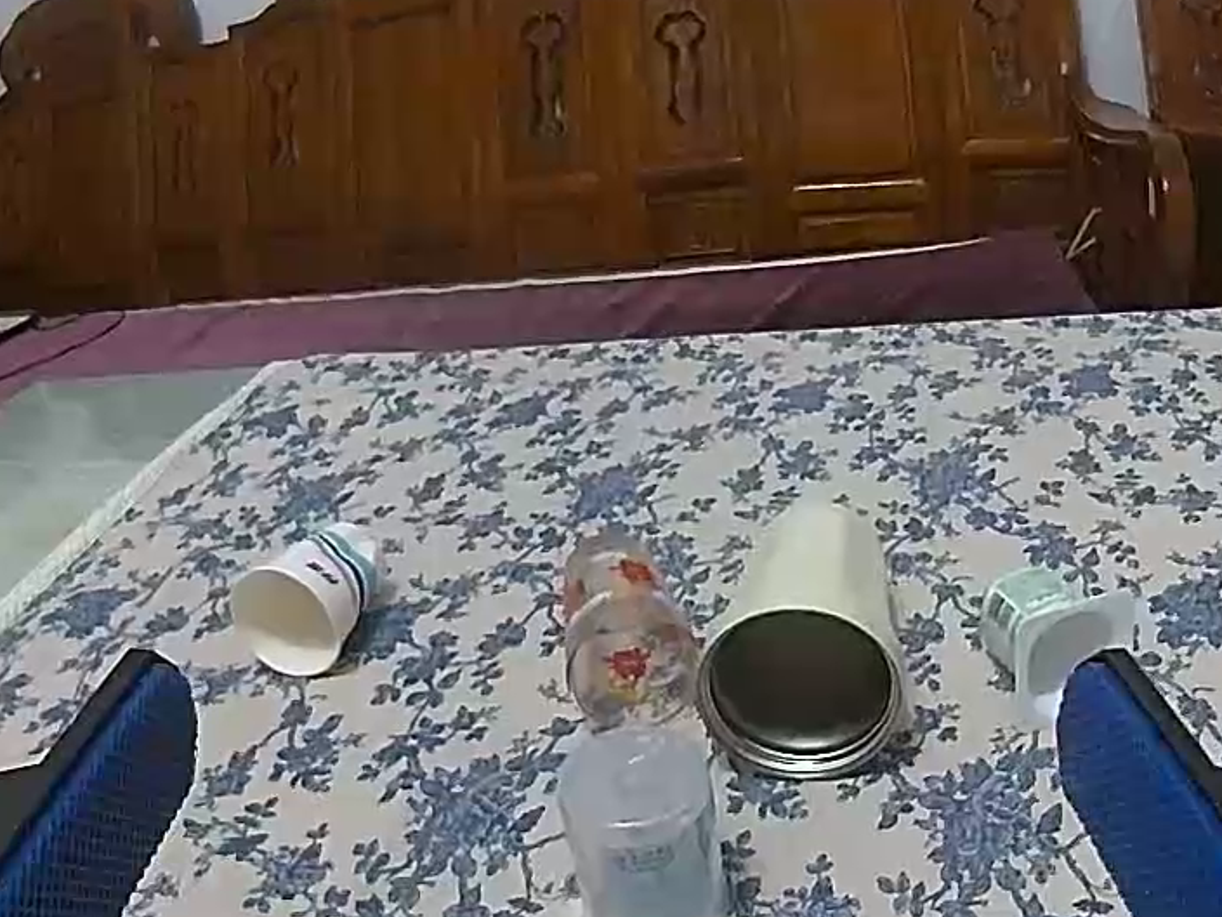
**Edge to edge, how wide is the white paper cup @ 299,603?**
Something like 63 millimetres.

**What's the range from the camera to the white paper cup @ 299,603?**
Around 565 millimetres.

